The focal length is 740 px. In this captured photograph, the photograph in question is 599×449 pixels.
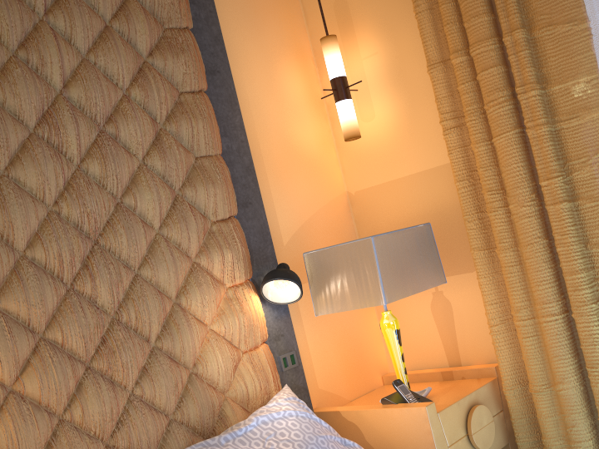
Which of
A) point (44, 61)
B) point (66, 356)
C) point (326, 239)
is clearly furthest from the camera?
point (326, 239)

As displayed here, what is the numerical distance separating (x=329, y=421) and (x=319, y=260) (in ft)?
2.48

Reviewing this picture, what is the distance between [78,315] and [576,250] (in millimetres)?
1985

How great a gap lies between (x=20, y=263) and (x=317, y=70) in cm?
210

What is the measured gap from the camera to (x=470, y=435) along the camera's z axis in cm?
318

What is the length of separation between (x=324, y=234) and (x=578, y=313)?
1.35 m

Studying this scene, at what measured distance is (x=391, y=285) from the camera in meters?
3.15

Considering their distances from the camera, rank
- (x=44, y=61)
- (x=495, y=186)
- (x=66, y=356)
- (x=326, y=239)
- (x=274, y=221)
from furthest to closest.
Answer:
(x=326, y=239)
(x=274, y=221)
(x=495, y=186)
(x=44, y=61)
(x=66, y=356)

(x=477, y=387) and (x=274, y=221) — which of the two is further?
(x=274, y=221)

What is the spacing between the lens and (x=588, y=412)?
3.11m

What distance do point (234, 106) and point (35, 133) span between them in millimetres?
1035

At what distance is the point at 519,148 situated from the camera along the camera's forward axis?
3141mm

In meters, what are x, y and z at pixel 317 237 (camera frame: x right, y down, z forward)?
(0.09, 0.07, 3.81)

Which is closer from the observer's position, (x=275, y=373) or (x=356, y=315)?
(x=275, y=373)

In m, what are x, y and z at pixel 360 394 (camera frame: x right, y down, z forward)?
(0.32, 0.88, 3.80)

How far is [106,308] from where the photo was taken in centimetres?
278

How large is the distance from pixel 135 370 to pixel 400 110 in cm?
187

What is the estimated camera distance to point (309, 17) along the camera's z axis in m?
4.08

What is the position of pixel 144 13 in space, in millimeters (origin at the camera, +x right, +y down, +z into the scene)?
(-659, -896, 3176)

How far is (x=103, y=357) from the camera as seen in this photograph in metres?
2.71

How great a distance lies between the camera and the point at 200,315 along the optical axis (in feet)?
10.1

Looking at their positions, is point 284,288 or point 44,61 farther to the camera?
point 284,288

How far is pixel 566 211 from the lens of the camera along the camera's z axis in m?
3.03
